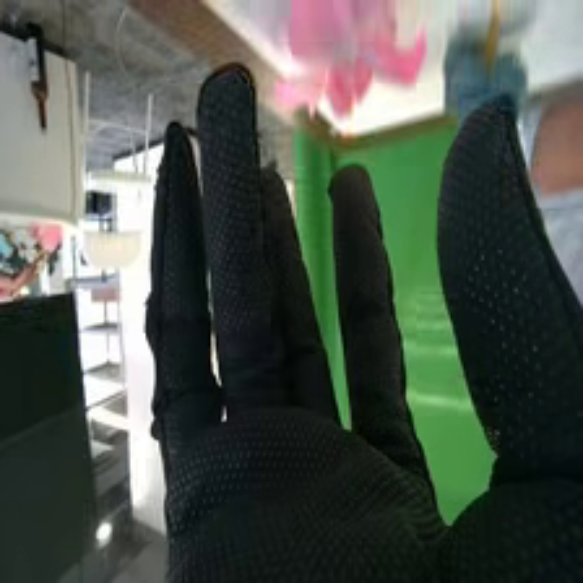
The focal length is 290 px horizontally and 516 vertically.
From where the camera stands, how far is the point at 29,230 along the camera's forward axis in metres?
0.579

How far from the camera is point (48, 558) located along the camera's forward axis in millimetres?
633

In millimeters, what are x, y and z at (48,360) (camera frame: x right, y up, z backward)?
(-554, -90, -655)

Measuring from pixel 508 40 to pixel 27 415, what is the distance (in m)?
0.845

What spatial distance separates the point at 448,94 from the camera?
0.584 feet

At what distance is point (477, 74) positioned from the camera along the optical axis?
166 millimetres

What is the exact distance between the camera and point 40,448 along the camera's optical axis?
2.057 ft

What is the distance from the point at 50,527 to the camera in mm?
638

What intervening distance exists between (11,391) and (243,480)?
0.764 metres

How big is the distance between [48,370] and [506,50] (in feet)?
2.793

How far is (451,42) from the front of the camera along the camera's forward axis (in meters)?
0.166

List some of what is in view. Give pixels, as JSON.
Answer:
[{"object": "blurred pink flower", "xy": [344, 53]}]

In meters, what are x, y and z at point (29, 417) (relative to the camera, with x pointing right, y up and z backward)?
(-0.556, -0.152, -0.613)

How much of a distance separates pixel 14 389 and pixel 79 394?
0.128 m

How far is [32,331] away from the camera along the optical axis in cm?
63.2
